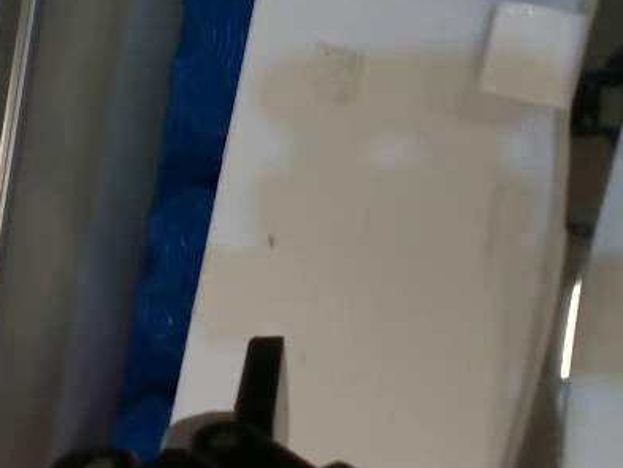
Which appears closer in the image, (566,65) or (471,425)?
(566,65)

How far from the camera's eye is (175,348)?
25.09 inches

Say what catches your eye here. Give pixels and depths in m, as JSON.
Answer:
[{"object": "knife", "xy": [596, 156], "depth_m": 0.320}]

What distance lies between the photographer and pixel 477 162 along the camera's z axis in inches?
13.51

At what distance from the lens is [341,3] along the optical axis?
34.9 cm

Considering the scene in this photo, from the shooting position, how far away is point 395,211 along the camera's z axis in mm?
356

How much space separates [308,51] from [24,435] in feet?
1.12

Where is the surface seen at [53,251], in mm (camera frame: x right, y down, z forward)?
(-148, 10, 553)

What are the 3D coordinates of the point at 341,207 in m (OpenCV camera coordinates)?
(0.011, -0.010, 0.363)

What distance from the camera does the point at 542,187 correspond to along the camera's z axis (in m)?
0.34

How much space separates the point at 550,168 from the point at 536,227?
0.02m

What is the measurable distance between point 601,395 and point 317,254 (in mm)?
115

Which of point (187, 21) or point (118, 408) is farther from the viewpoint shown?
point (118, 408)

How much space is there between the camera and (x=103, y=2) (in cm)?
53.2

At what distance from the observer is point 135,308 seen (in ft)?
2.13

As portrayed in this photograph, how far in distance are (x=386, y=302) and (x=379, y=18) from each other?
106 millimetres

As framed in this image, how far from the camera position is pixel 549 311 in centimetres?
34.4

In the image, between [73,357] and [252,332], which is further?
[73,357]
